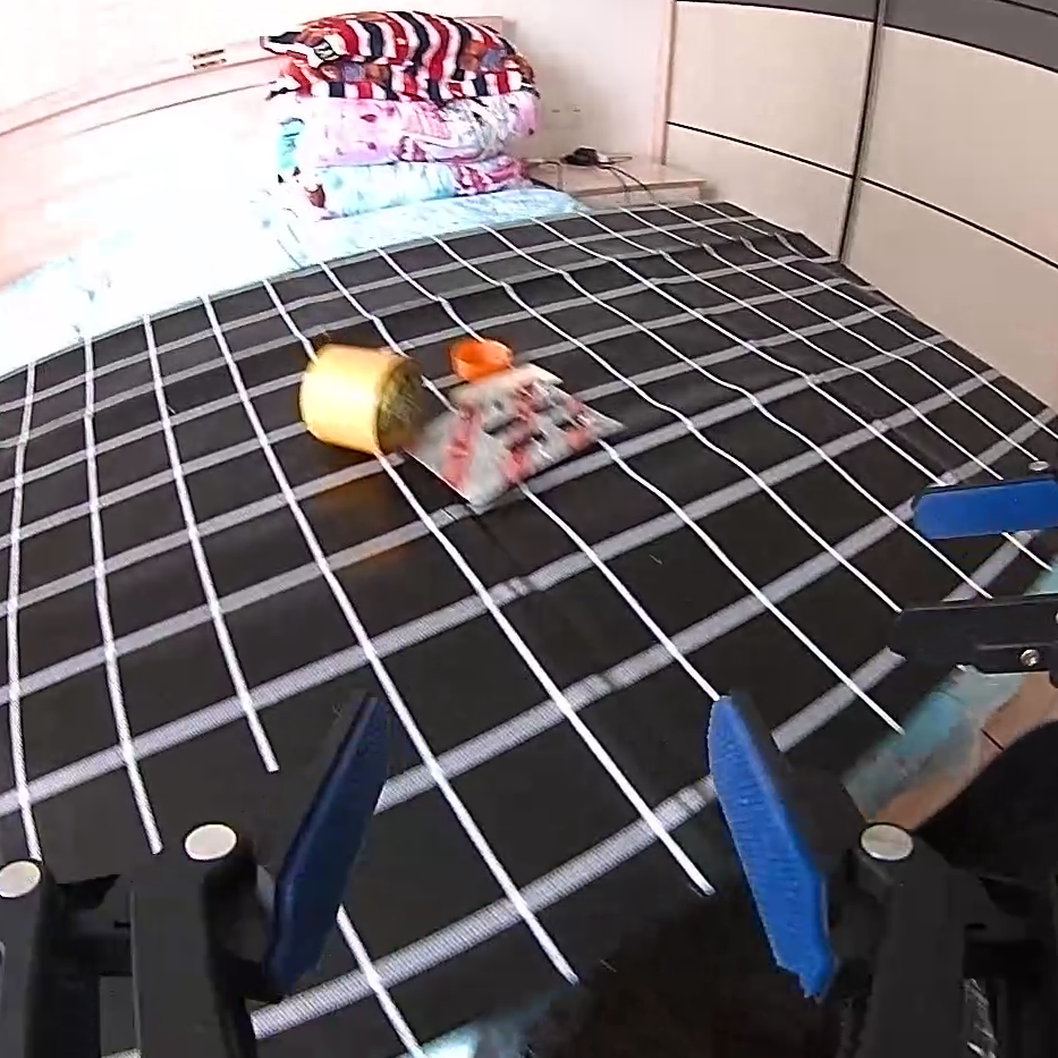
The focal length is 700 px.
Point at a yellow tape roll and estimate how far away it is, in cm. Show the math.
Location: (355, 397)
Endpoints: (360, 453), (371, 347)
Apparent size = √((371 - 360)² + (453 - 347)²) = 107 px
Real size ≈ 4.9 cm
Distance = focal length × real size / apparent size = 700 × 4.9 / 107 = 32.1 cm
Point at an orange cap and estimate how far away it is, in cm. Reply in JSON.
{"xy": [480, 355], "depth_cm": 38.4}
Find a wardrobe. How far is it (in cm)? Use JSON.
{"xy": [906, 43], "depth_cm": 132.7}
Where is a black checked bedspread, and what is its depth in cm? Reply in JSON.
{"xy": [191, 621], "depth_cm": 24.7}
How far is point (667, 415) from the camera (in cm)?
35.9
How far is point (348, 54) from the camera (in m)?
1.232
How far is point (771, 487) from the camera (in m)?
0.320
